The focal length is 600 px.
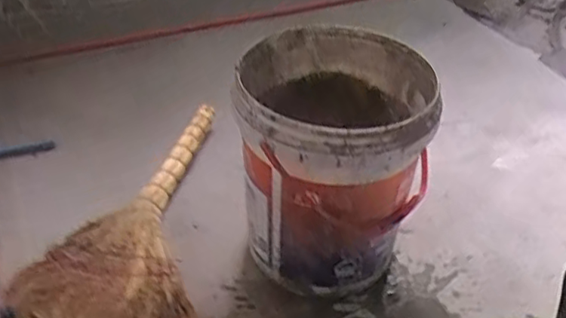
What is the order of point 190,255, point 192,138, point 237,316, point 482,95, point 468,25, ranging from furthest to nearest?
point 468,25, point 482,95, point 192,138, point 190,255, point 237,316

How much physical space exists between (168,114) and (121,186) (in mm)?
209

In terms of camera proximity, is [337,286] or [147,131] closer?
[337,286]

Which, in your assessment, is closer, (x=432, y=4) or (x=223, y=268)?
(x=223, y=268)

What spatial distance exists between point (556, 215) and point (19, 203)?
1033 mm

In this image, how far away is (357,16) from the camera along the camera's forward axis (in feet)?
4.483

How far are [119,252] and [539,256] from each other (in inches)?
28.45

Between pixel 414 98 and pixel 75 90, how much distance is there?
0.565 m

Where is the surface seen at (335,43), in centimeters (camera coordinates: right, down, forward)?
(8.2, -18.1, 92.8)

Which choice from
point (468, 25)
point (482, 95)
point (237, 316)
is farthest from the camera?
point (468, 25)

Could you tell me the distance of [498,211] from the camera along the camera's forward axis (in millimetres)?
1119

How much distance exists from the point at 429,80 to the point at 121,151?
773 mm

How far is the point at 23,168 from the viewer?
3.766 ft

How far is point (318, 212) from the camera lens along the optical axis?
32.77 inches

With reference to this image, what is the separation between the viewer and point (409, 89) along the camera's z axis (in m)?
0.921

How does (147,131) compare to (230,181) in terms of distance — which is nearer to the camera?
(230,181)

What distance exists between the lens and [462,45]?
1.520 m

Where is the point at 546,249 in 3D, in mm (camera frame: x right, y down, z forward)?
(469, 162, 1061)

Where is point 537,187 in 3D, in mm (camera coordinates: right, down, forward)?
(502, 56, 1172)

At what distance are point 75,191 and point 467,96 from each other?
3.025 feet

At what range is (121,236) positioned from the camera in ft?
3.273

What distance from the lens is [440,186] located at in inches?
45.29

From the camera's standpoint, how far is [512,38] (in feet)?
5.196
